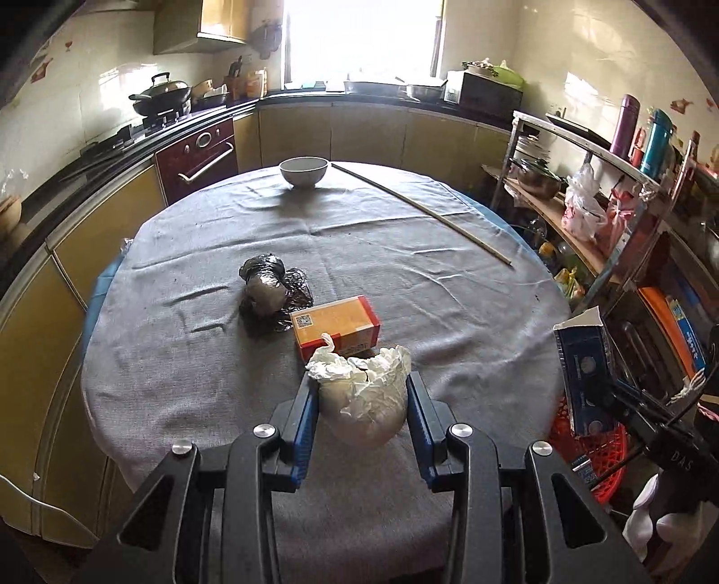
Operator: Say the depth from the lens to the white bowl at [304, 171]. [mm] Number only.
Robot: 543
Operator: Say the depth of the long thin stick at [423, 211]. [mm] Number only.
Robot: 552
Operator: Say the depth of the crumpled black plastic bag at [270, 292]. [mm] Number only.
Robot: 297
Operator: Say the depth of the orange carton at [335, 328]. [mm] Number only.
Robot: 267
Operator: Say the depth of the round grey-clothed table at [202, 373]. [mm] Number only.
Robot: 269
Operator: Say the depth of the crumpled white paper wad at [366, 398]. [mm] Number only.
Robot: 98
